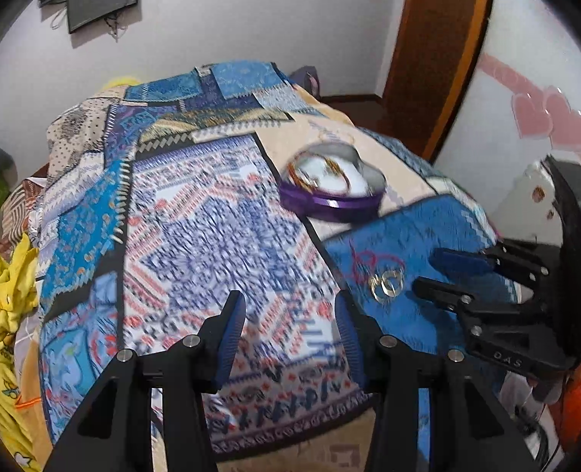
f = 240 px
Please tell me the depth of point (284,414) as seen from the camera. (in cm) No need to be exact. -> The camera is 11 centimetres from point (284,414).
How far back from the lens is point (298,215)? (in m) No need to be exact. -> 0.22 metres from the camera.
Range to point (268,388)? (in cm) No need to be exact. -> Its depth is about 12 centimetres.
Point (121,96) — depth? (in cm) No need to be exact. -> Depth: 46 centimetres.
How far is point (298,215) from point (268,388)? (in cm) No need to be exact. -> Best guess: 15 centimetres.
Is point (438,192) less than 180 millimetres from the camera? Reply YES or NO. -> NO
